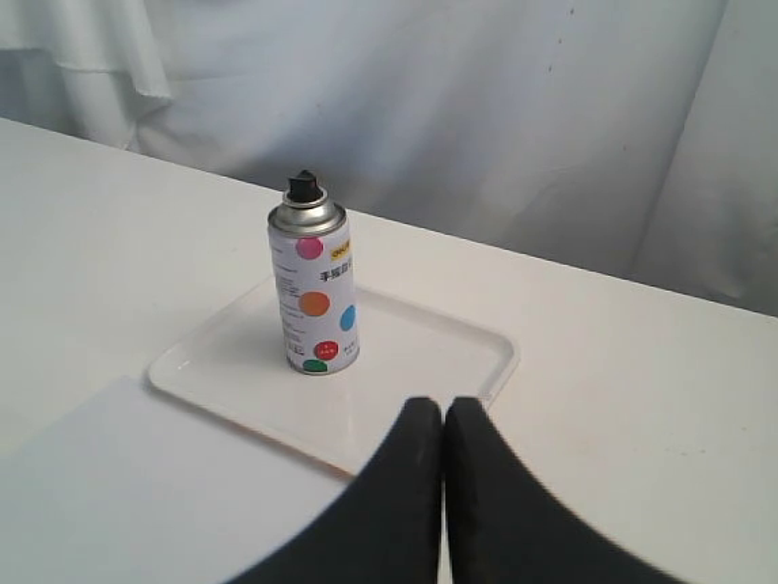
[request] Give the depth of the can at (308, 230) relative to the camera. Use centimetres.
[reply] 46.0 centimetres
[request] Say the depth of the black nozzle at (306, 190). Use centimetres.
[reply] 46.5 centimetres
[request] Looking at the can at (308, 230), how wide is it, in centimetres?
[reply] 5.6 centimetres
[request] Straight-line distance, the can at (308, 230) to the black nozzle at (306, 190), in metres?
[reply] 0.028 metres
